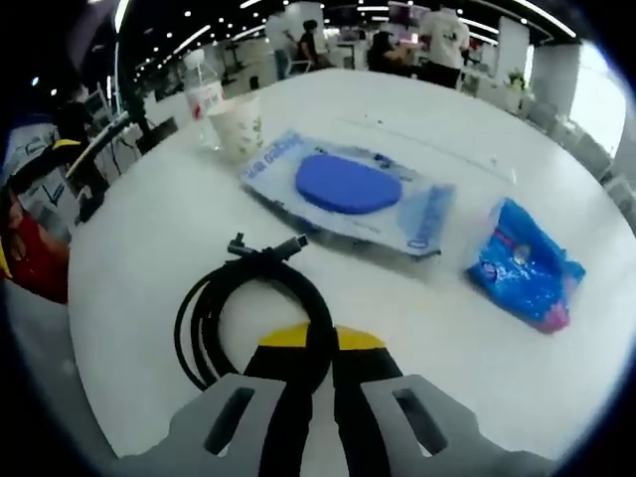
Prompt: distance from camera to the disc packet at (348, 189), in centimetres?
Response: 18

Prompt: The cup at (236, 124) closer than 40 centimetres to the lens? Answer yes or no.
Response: yes

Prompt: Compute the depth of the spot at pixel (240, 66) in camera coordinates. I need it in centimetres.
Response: 313

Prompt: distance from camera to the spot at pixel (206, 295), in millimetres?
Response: 127

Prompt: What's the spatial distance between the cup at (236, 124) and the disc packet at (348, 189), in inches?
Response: 6

